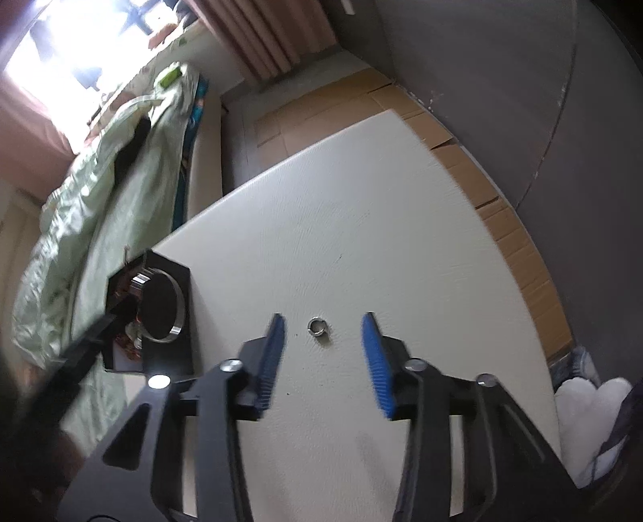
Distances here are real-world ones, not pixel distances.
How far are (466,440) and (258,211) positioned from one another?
9.22 inches

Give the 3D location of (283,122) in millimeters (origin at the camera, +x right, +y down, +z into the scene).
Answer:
(-185, -641, 1035)

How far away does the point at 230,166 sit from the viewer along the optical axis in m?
1.050

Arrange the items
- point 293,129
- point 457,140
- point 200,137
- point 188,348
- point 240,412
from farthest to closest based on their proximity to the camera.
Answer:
point 293,129 → point 200,137 → point 457,140 → point 188,348 → point 240,412

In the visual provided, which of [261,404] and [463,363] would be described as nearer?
[261,404]

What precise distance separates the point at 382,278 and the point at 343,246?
0.039 metres

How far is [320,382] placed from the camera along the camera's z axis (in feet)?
0.513

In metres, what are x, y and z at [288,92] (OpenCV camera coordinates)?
(-0.185, -0.908, 1.134)

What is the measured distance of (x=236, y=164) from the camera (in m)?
1.040

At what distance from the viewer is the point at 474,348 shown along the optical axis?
0.412 ft

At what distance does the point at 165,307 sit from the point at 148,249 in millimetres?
58

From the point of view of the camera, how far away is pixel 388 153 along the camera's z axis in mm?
197

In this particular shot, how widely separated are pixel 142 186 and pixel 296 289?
518 mm

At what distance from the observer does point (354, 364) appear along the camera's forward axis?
0.501ft

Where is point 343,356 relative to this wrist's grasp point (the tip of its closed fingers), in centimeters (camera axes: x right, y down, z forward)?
(1.3, 3.0, 2.8)

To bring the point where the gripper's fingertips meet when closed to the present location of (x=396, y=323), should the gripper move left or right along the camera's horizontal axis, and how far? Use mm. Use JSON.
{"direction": "right", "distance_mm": 47}

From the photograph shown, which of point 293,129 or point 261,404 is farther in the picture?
point 293,129

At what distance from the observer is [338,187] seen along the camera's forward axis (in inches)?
8.09

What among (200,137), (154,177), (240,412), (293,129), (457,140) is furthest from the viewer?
(293,129)

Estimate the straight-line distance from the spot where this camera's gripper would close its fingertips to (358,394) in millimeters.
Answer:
60

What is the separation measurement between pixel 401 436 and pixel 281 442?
89mm

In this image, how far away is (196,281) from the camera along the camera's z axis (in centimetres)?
23.5

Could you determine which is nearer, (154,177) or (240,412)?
(240,412)

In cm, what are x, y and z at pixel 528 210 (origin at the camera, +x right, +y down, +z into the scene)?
(53.3, -12.3, 46.5)

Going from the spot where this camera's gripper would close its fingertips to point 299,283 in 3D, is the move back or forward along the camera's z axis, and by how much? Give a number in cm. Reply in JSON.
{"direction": "forward", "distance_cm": 6.0}

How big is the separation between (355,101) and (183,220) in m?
0.843

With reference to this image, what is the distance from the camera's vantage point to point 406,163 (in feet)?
0.614
